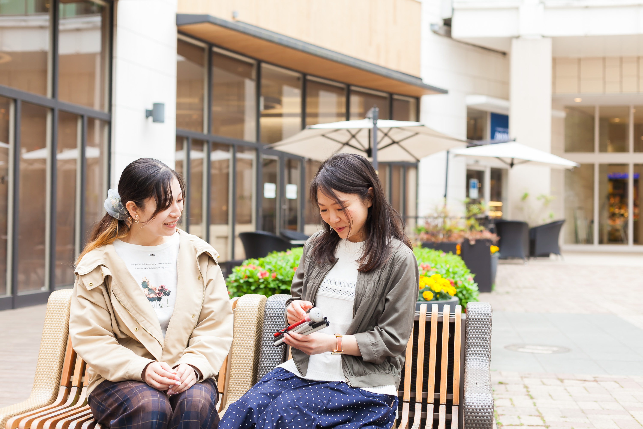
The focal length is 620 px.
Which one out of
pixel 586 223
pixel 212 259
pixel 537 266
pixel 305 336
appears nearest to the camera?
pixel 305 336

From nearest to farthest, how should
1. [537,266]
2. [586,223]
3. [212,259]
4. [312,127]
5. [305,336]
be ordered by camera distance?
[305,336]
[212,259]
[312,127]
[537,266]
[586,223]

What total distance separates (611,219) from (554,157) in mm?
9518

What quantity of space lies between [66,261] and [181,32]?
4.67 meters

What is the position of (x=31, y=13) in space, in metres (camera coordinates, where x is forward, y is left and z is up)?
(8.48, 3.98, 2.75)

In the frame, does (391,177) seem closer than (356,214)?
No

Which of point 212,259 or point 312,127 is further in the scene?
point 312,127

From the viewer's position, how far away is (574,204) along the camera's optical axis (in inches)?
895

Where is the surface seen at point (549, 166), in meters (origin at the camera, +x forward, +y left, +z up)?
(16.30, -6.02, 1.26)

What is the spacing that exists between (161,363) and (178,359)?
0.15 meters

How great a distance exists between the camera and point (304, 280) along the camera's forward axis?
102 inches

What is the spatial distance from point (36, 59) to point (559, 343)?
763 cm

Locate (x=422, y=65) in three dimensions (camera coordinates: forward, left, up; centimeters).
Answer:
(1770, -290, 426)

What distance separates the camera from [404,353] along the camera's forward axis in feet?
8.52

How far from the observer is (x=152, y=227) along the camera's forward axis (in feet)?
8.39

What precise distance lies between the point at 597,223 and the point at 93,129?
746 inches

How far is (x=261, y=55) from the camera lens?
42.8 feet

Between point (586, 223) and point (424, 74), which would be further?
point (586, 223)

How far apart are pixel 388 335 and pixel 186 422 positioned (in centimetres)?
82

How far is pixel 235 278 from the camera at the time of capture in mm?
4988

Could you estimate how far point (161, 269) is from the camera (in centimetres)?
262

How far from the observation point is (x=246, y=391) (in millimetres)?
2830

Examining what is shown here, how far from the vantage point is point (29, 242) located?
28.0ft
